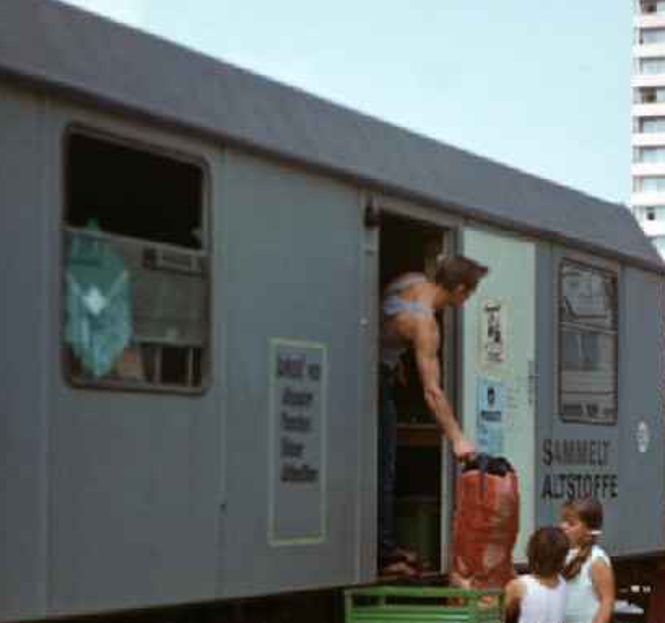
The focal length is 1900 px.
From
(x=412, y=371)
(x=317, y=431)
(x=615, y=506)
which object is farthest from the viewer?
(x=615, y=506)

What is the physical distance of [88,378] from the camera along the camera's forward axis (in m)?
7.04

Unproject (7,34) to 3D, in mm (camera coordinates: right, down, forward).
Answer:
(-1162, -986, 6863)

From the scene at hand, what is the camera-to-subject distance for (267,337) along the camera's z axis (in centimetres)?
835

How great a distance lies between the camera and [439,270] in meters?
9.83

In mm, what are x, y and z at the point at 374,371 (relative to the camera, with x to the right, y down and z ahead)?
(209, 297, 9374)

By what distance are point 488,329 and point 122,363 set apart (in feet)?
12.6

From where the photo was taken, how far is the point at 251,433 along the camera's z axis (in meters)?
8.16

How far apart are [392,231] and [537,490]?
5.91ft

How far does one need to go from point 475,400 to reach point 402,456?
1.95ft

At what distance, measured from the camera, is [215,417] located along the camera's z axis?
7.85m

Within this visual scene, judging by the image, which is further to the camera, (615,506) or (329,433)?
(615,506)

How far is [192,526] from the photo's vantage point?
301 inches

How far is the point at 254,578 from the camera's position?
8142 mm

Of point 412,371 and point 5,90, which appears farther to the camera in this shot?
point 412,371

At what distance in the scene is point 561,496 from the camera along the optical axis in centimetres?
1168

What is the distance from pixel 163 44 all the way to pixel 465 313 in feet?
10.1

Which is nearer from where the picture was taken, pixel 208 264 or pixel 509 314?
pixel 208 264

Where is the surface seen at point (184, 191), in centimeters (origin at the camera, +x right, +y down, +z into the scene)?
(-60, -49, 776)

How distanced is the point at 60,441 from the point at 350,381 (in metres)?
2.50

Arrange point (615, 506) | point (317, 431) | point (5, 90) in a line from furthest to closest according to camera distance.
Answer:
point (615, 506)
point (317, 431)
point (5, 90)

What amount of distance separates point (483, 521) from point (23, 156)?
4.00 meters

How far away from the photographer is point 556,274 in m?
11.8
